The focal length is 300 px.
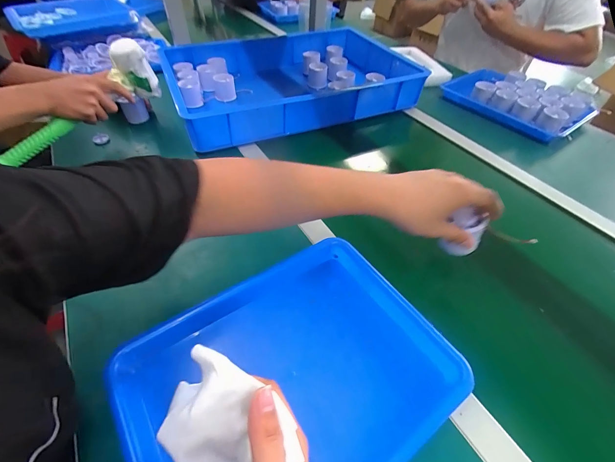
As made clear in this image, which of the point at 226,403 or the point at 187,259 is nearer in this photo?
the point at 226,403

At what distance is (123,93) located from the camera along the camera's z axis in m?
0.629

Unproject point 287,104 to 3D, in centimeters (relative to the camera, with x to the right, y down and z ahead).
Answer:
(-4.2, -26.5, 61.8)

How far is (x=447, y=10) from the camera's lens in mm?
920

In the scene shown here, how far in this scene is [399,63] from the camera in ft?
2.565

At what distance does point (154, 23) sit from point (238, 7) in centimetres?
43.9

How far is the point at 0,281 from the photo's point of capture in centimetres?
18.3

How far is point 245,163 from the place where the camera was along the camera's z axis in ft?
1.037

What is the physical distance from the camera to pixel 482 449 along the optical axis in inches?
12.18

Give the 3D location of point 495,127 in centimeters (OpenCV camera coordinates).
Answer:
(46.3, -25.6, 73.9)

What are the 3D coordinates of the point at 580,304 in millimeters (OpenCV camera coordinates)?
(390, 105, 434)

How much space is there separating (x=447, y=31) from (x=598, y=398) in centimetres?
108.6

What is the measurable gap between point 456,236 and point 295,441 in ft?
0.957

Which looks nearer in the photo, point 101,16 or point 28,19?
point 101,16

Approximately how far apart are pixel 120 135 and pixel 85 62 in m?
0.574

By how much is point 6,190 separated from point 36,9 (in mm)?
1305

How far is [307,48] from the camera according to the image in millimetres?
889

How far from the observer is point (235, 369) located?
0.795 ft

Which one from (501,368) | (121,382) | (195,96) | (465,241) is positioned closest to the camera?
(121,382)

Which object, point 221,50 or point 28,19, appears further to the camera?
point 28,19

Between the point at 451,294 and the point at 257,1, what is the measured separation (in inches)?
58.35

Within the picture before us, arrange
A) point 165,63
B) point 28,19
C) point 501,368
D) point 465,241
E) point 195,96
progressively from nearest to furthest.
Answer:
point 465,241, point 501,368, point 195,96, point 165,63, point 28,19

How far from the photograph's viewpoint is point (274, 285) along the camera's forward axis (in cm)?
40.5
